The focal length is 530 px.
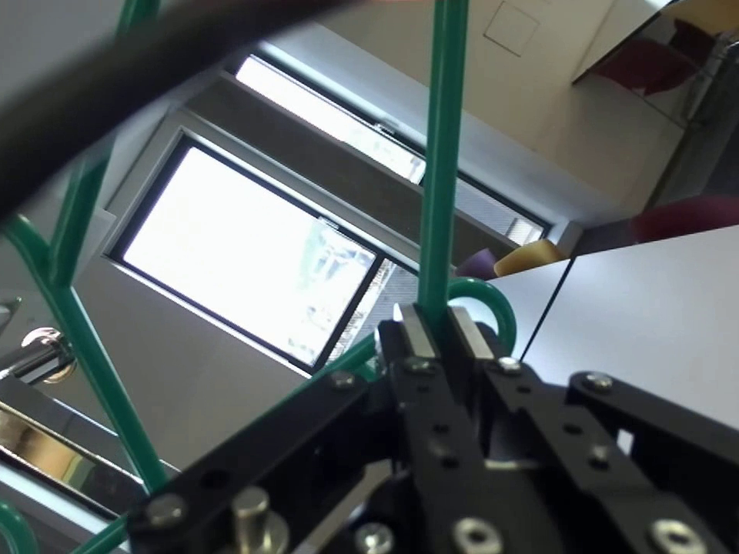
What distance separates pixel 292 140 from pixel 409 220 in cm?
88.1

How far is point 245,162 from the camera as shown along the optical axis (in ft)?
10.77

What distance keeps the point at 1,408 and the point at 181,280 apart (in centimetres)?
321.3

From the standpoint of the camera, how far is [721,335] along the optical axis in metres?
1.05

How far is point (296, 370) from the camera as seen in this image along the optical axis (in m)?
3.26

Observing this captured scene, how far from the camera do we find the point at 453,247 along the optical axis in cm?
337.0

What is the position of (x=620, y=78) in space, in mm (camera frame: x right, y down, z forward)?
(1268, -1011, 2785)

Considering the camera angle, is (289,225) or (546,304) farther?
(289,225)

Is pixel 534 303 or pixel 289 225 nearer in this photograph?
pixel 534 303

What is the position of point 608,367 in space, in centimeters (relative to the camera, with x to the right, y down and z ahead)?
(57.1, 21.8, 131.7)

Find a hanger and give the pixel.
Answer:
[441, 177]

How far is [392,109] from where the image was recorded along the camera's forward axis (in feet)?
11.13

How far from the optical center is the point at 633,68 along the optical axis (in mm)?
2677

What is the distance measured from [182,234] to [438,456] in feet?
11.39

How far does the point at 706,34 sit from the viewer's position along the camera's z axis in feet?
8.03

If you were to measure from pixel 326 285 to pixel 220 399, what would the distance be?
987 millimetres

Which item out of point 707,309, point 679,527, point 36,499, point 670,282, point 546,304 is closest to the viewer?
point 679,527

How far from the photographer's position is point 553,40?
2989 millimetres
